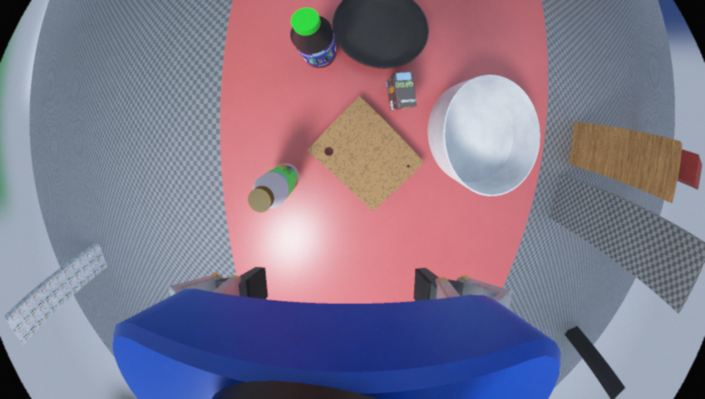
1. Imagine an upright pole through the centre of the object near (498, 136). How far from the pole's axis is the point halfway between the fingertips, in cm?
Around 24.5 cm
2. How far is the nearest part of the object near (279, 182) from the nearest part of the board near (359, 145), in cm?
Around 3.7 cm
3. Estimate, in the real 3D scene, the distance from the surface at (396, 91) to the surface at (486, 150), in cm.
Around 20.6 cm
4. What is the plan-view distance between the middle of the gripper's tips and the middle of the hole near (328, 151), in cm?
Around 7.3 cm
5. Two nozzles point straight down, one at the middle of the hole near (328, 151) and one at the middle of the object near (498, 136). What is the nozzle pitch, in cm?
Around 24.9 cm
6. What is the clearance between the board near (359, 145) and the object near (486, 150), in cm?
Around 2.1 cm
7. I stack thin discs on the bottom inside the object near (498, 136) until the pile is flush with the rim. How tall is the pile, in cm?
Around 7.1 cm
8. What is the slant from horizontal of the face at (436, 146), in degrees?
Around 89°
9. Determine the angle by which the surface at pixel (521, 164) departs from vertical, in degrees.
Around 1°
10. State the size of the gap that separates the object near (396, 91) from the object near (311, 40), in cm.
Around 8.7 cm
